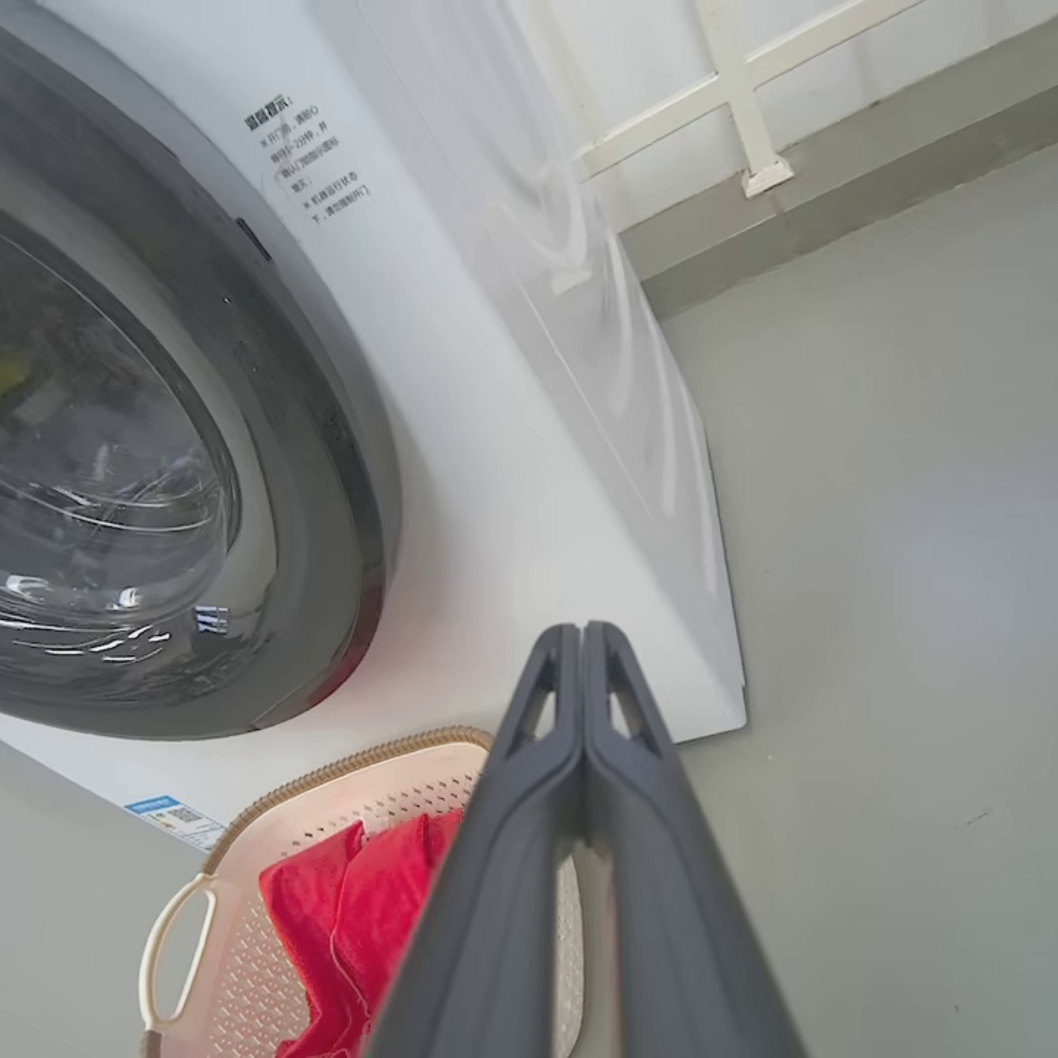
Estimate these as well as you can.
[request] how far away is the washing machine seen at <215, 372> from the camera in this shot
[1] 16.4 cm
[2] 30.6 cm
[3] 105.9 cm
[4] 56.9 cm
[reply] [2]
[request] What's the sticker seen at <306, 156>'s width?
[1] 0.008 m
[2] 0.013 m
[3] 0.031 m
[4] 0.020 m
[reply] [3]
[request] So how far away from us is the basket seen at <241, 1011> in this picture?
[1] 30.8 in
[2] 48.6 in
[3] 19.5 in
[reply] [3]
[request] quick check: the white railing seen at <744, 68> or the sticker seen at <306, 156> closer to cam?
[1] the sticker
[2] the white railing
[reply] [1]
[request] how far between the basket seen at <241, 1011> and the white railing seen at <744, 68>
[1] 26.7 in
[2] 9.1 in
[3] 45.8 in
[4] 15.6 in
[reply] [3]
